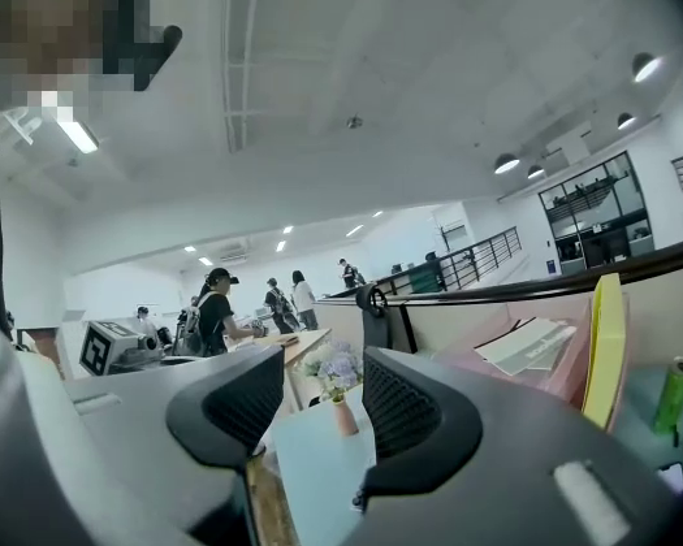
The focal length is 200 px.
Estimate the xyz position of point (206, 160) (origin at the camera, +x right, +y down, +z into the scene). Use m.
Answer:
(-1.938, -1.601, 2.160)

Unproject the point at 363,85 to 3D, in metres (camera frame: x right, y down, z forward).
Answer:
(0.358, -2.479, 1.944)

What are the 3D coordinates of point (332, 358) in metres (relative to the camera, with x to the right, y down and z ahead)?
(-0.023, 0.238, 0.531)

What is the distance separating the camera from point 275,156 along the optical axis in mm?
2536

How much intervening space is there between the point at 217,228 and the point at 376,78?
2938 mm

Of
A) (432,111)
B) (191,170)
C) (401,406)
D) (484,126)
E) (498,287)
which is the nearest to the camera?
(401,406)

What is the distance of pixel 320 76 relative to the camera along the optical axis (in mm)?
1659

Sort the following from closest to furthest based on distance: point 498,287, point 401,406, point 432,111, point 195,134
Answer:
point 401,406 → point 498,287 → point 195,134 → point 432,111

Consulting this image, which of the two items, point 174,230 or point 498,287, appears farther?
point 174,230

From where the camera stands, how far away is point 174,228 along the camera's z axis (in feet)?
6.57

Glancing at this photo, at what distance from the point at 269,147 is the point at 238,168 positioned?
0.60 meters

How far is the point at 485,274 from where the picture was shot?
459.9 centimetres

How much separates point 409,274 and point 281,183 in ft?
8.78

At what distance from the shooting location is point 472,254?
460.1 centimetres

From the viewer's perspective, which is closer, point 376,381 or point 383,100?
point 376,381

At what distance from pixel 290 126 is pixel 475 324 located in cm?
318.7

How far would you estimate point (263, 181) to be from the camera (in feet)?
8.12

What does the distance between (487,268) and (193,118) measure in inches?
264.18

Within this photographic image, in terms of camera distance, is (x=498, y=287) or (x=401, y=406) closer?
(x=401, y=406)

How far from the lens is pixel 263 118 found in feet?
6.83

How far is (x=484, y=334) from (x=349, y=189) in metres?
2.98

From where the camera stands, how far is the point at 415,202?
3.55 metres

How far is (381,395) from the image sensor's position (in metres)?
0.09
